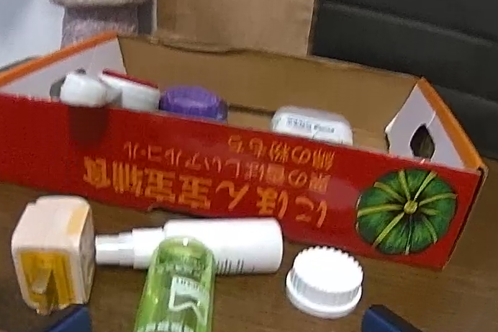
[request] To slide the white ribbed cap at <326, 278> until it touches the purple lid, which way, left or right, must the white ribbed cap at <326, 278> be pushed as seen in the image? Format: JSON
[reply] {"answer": "left"}
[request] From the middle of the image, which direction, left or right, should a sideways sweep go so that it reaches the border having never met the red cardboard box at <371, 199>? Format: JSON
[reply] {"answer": "left"}
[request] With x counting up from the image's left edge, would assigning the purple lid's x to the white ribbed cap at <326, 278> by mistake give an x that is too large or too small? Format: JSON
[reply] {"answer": "too small"}
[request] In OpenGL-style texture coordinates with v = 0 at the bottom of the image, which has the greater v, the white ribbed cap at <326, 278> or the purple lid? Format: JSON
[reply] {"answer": "the purple lid"}
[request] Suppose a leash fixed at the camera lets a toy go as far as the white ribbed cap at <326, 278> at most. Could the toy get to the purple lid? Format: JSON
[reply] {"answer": "no"}
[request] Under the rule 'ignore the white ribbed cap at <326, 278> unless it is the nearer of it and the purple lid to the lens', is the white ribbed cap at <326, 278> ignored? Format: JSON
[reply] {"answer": "no"}
